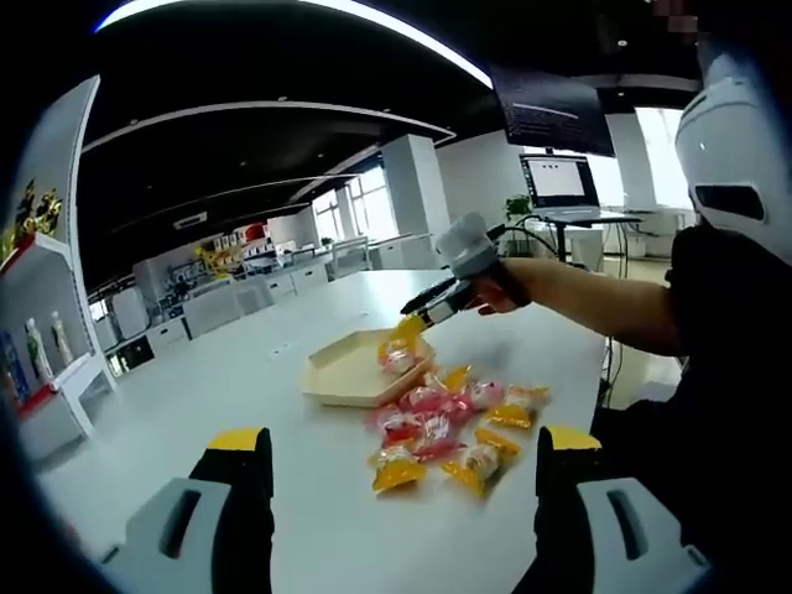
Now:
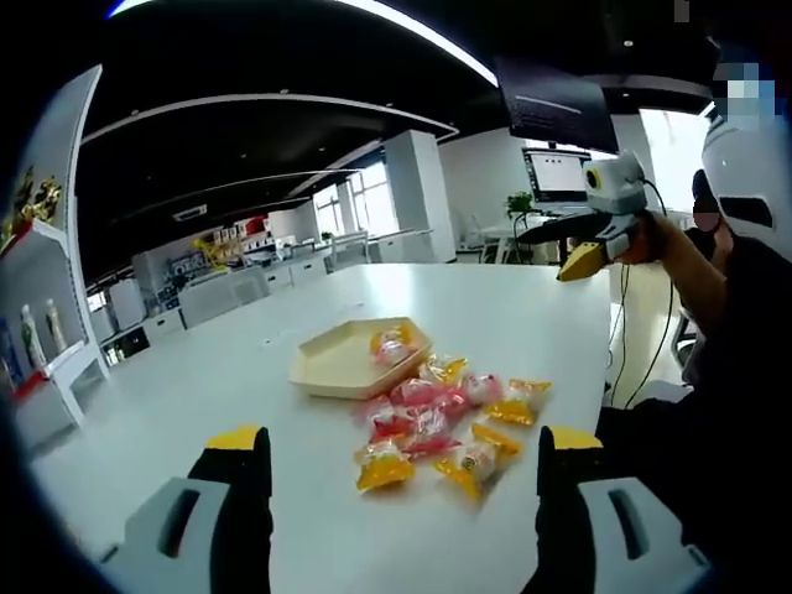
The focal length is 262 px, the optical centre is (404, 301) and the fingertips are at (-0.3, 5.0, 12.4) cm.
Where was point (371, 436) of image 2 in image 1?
[383, 442]
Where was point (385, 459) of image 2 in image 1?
[397, 462]
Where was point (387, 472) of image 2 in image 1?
[400, 473]
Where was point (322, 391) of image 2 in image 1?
[334, 401]
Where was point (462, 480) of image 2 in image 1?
[467, 479]
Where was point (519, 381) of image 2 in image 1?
[518, 387]
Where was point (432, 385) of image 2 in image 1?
[437, 393]
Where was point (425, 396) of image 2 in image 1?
[431, 403]
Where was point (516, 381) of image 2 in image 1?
[515, 387]
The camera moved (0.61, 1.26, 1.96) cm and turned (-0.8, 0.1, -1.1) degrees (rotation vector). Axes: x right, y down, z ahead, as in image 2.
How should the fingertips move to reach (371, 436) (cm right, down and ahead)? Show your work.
In image 1: (383, 442)
Lens distortion: too large to triangulate
Depth by eye ~ 22.0 cm
Right of the camera ~ -3.1 cm
Down from the camera ~ 12.7 cm
Offset = (right, down, depth) - fingertips = (-3.1, 12.7, 22.0) - (-0.3, 5.0, 12.4) = (-2.8, 7.7, 9.6) cm
Between the fingers? no
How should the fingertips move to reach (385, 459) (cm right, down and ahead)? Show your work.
In image 1: (397, 462)
Lens distortion: too large to triangulate
Depth by eye ~ 17.5 cm
Right of the camera ~ -1.5 cm
Down from the camera ~ 12.2 cm
Offset = (right, down, depth) - fingertips = (-1.5, 12.2, 17.5) - (-0.3, 5.0, 12.4) = (-1.2, 7.2, 5.1) cm
Between the fingers? no
